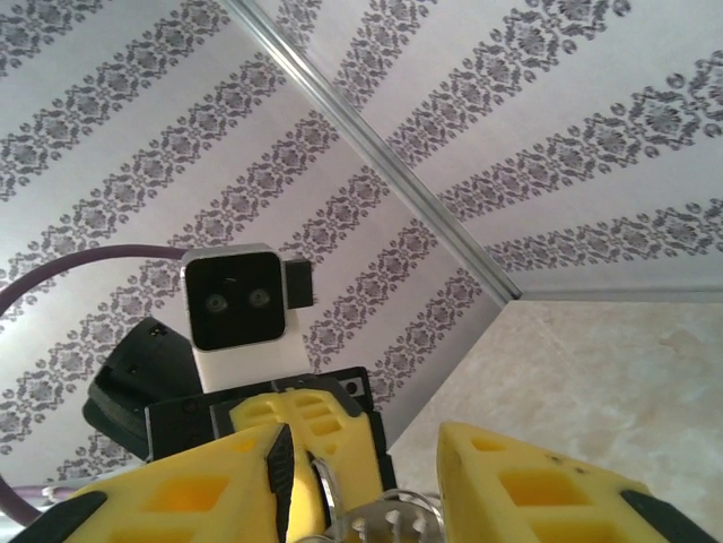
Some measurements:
distance camera the spot at pixel (427, 240)

851 millimetres

Can you tell if the spot at pixel (408, 459) is closer to the camera than the spot at pixel (627, 200)? Write 1 for yes and 0 for no.

0

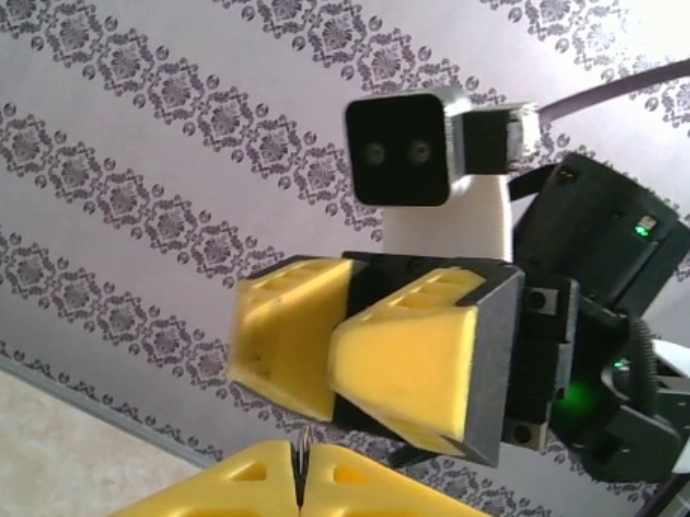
distance camera the spot at pixel (100, 47)

599 millimetres

Can you tell if the spot at pixel (683, 452) is closer to the camera than the spot at pixel (256, 228)? Write 1 for yes and 0 for no.

1

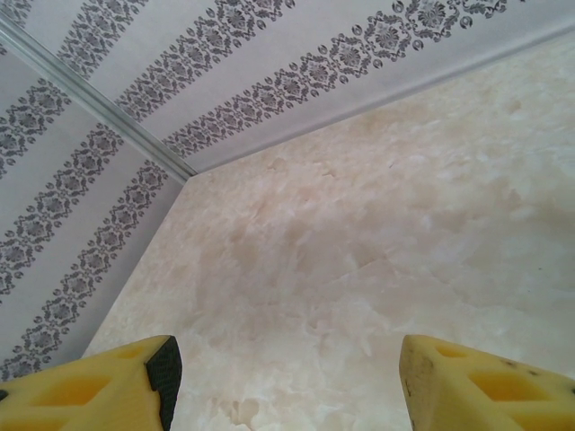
distance camera the spot at pixel (482, 192)

315 millimetres

Can you tell if the spot at pixel (416, 377) is closer to the camera than the spot at pixel (127, 174)? Write 1 for yes and 0 for no.

1

